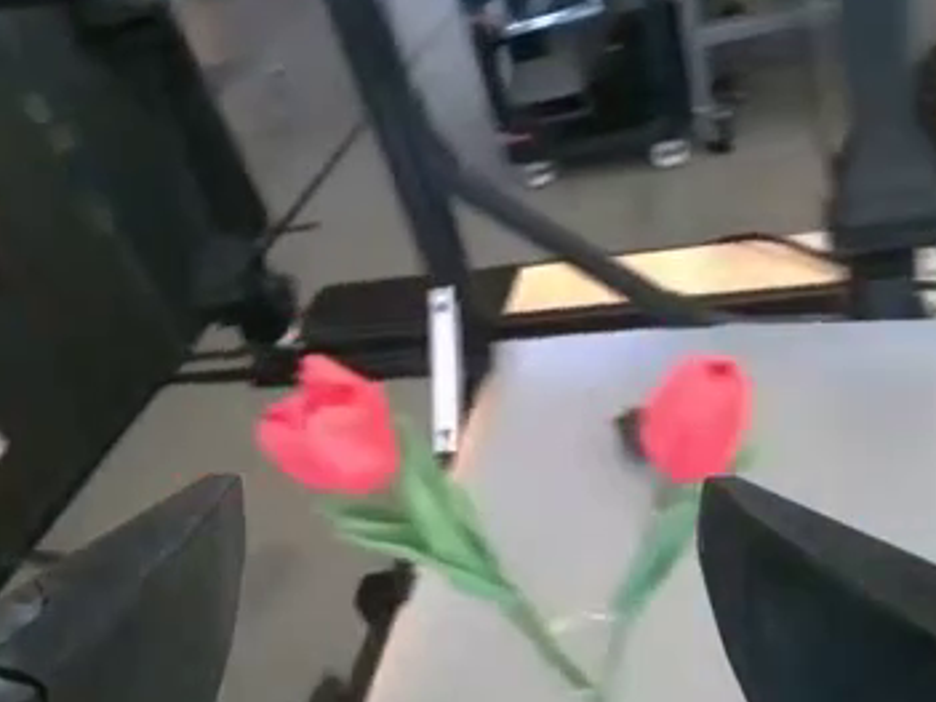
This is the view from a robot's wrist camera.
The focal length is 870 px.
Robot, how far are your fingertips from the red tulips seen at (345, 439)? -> The fingertips are 229 millimetres from the red tulips seen at (345, 439).
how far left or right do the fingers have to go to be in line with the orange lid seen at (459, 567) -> The camera can't see the orange lid from here.
